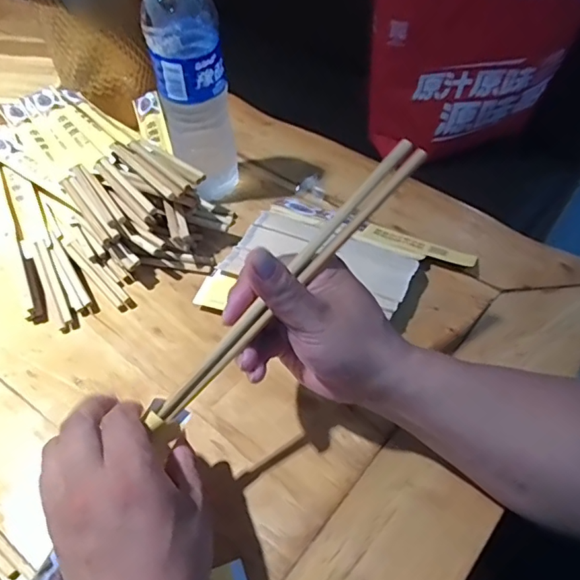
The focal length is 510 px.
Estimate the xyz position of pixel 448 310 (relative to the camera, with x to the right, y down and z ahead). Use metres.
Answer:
(0.139, 0.019, 0.449)

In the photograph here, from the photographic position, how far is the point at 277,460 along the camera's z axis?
36.4 cm

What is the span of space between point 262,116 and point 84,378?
390 mm

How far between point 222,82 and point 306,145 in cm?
16.9

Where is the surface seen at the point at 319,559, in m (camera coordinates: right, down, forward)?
(0.019, 0.178, 0.323)

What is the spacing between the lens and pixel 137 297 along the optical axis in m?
0.461

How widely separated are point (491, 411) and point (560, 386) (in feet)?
0.201

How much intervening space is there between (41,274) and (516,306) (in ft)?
1.402

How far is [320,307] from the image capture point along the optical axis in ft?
0.945

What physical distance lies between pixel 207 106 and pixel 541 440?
371 millimetres

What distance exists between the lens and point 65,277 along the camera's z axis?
1.496ft

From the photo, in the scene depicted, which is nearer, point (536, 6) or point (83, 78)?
point (83, 78)

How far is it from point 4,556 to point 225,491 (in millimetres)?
153

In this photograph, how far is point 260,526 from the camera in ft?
1.100

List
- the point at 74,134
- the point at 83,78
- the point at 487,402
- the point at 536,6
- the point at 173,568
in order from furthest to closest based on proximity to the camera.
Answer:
1. the point at 536,6
2. the point at 83,78
3. the point at 74,134
4. the point at 487,402
5. the point at 173,568

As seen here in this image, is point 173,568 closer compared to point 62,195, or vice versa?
point 173,568

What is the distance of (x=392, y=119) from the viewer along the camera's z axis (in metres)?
1.002

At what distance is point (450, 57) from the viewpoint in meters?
0.962

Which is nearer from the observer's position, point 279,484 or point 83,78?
point 279,484

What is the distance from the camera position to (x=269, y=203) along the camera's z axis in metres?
0.526

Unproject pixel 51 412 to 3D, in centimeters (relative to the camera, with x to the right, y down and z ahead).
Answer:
(-19.1, 9.8, 39.2)

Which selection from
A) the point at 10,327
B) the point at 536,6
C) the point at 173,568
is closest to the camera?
the point at 173,568

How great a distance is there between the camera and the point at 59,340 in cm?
43.4
